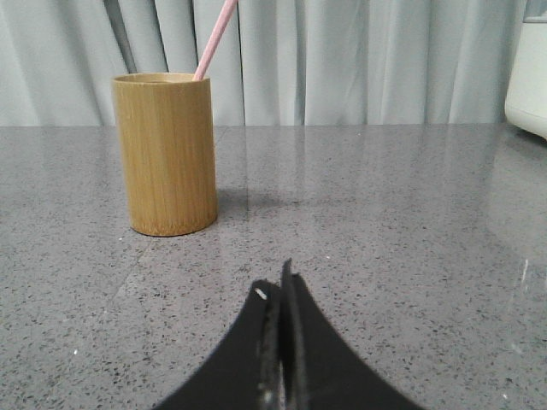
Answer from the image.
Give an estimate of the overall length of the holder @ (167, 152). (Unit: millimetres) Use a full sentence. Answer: Tip to tip, the holder @ (167, 152) measures about 148 millimetres.
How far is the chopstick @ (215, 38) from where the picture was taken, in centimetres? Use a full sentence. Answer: Looking through the camera, the chopstick @ (215, 38) is about 32.8 centimetres away.
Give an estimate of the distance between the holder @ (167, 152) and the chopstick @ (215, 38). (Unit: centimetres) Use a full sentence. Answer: The actual distance between the holder @ (167, 152) and the chopstick @ (215, 38) is close to 9.7 centimetres.
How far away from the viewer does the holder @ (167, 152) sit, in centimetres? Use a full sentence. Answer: The camera sees the holder @ (167, 152) at a depth of 33.7 centimetres.
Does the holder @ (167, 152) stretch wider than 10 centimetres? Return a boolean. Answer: False
